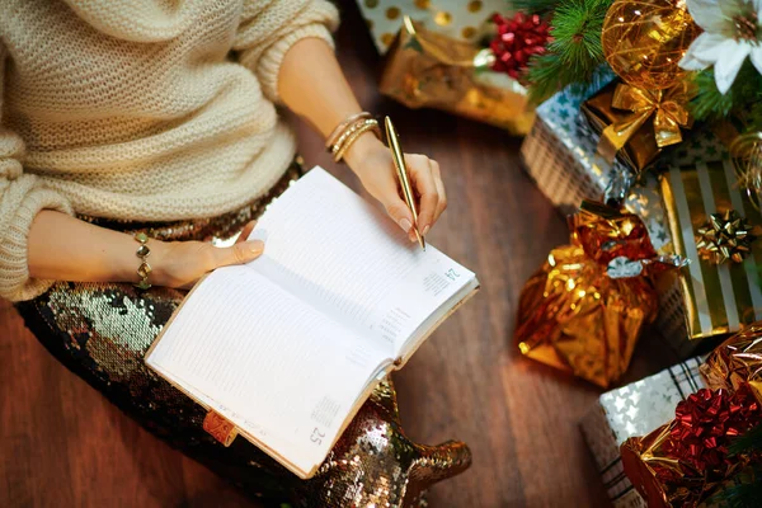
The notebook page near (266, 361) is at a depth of 95 centimetres.
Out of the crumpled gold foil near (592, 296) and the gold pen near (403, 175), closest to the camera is the gold pen.
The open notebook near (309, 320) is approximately 25 centimetres in width.
